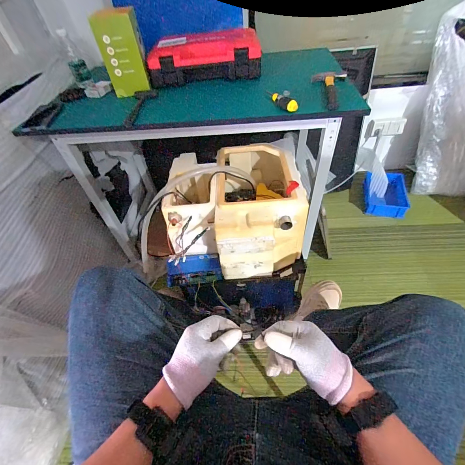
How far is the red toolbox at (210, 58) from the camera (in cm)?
89.1
